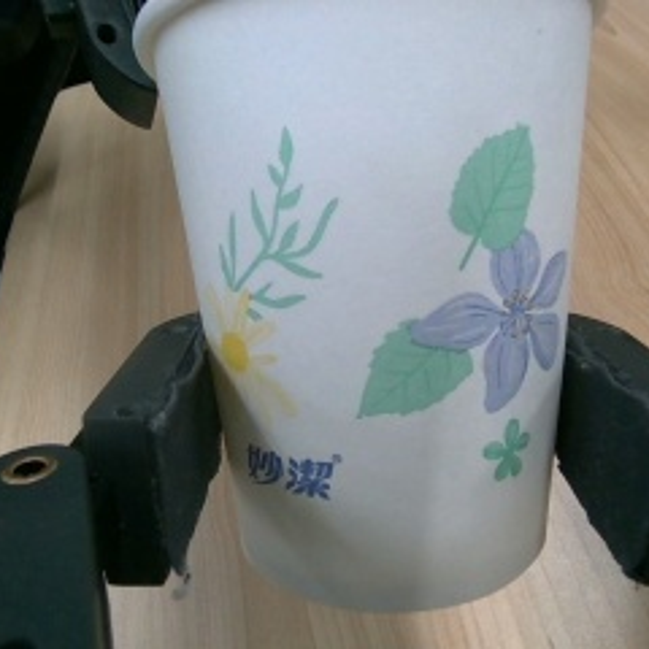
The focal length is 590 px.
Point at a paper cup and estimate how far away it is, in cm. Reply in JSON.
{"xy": [377, 117], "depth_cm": 6.4}
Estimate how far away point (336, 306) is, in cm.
7.2
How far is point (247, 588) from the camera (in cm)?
19.8
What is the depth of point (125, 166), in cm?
37.4
